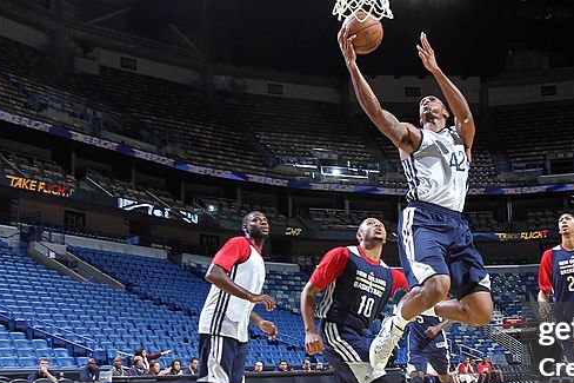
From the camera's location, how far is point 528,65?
3729 centimetres

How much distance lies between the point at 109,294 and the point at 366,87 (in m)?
19.4

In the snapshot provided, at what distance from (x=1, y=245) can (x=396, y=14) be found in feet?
60.3

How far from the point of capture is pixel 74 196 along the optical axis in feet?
87.4

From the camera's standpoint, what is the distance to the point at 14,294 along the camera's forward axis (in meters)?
20.1

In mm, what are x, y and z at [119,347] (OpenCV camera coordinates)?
(-3839, 3629, 19433)

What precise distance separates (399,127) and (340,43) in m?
0.71

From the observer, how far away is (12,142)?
2830cm

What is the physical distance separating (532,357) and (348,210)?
21654 millimetres

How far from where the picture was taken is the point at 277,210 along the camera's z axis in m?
34.4

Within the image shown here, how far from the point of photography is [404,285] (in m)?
6.06

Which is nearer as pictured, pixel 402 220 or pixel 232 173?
pixel 402 220

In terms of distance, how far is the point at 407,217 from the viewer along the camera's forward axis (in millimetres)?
5196

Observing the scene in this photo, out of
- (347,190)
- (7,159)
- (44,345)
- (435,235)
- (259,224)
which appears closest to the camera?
(435,235)

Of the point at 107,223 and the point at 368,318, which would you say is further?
the point at 107,223

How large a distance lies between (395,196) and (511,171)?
219 inches

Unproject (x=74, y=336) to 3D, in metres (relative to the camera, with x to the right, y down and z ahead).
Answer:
(-4.69, 3.26, 18.86)

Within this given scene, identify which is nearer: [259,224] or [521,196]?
[259,224]

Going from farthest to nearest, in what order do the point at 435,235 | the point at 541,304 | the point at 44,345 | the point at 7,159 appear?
the point at 7,159, the point at 44,345, the point at 541,304, the point at 435,235

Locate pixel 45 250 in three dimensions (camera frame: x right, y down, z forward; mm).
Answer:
(-7162, 1791, 25516)

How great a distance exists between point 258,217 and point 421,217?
1.42 metres

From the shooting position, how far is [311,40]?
35.6m

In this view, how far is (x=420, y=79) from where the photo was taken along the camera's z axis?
36932 mm
